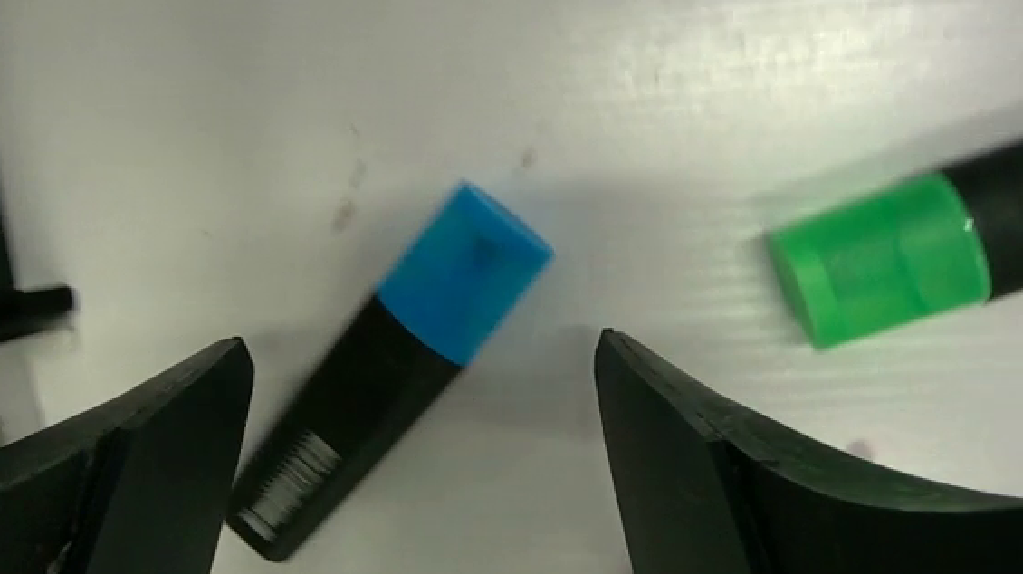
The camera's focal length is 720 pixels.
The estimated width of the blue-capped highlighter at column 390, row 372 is 26mm.
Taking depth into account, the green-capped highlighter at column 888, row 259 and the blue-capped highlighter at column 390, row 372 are 104mm apart.
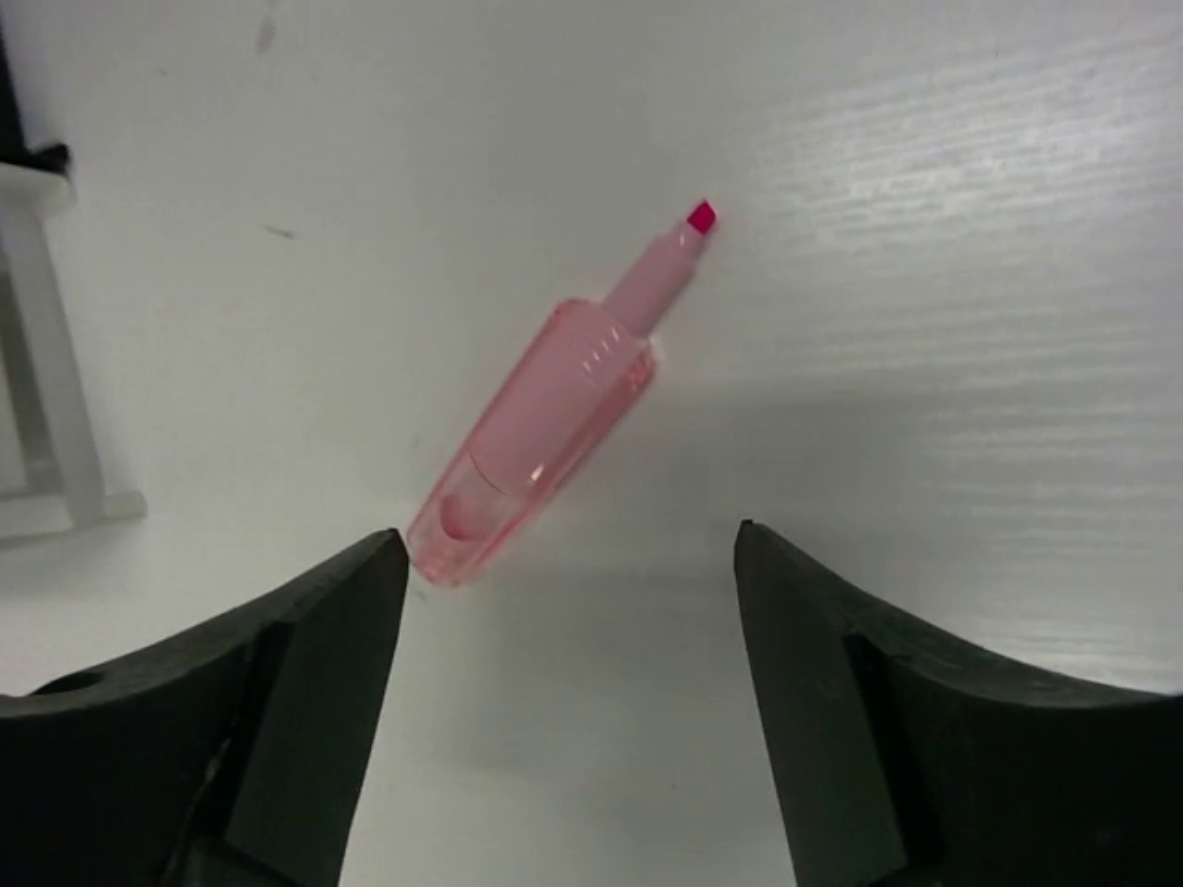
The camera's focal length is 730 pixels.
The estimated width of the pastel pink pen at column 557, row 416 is 27mm.
